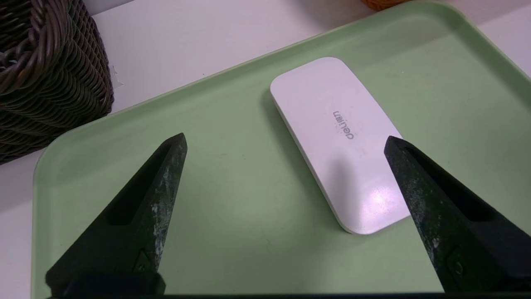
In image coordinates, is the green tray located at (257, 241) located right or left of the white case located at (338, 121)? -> left
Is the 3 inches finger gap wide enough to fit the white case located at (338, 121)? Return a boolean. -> true
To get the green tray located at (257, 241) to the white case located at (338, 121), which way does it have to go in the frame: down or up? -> up
